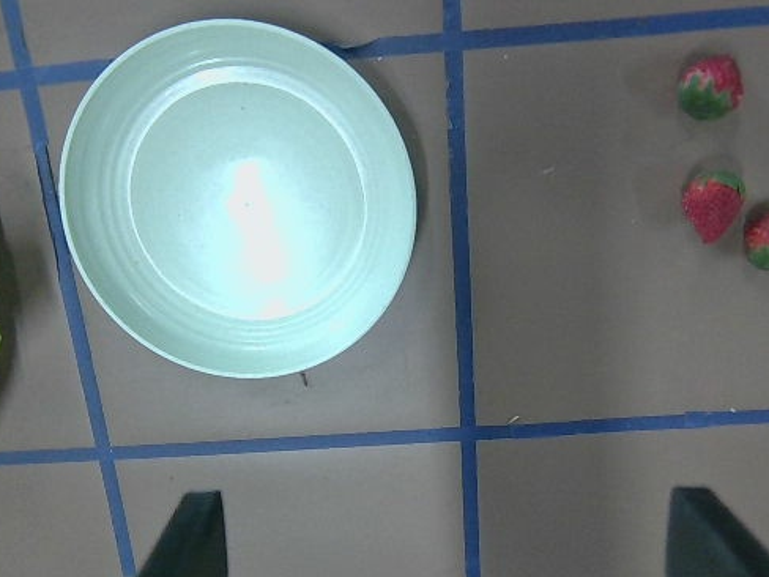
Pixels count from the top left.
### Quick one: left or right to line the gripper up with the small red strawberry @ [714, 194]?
right

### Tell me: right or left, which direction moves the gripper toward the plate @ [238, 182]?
left

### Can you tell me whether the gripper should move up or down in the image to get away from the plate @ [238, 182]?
down

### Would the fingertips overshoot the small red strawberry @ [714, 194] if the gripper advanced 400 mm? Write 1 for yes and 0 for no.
1

